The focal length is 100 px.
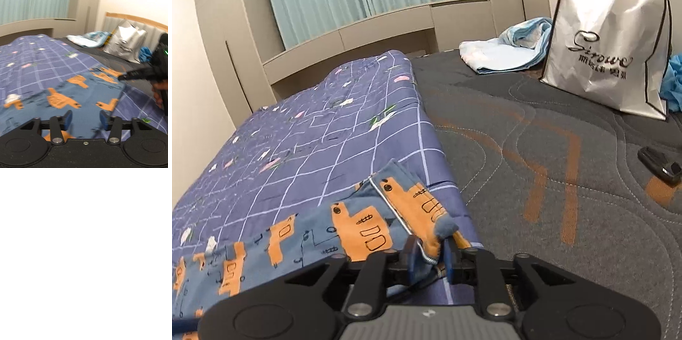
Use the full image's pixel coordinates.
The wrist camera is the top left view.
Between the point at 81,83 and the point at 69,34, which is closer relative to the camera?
the point at 81,83

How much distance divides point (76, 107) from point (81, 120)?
0.04 m

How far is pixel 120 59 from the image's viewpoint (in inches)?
27.53

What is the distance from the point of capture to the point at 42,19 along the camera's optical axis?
133.5 centimetres

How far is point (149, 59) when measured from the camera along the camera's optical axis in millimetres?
830

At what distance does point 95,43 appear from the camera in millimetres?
976

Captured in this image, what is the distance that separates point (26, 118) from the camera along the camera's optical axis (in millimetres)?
162

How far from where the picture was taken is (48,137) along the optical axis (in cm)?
13.0

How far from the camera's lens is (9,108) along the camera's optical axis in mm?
171

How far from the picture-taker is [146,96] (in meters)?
0.26

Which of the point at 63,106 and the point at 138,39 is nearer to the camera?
the point at 63,106

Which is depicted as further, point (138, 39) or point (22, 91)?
point (138, 39)

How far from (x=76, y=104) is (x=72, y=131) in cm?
7.4

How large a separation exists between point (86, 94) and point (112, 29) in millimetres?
1588

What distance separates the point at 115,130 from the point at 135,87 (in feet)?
0.89

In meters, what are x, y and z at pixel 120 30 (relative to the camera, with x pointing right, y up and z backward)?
(0.296, 0.450, -0.670)

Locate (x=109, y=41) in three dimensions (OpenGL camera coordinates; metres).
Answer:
(0.223, 0.382, -0.772)

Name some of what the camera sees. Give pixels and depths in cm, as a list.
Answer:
- pants (72, 93): 25.1 cm
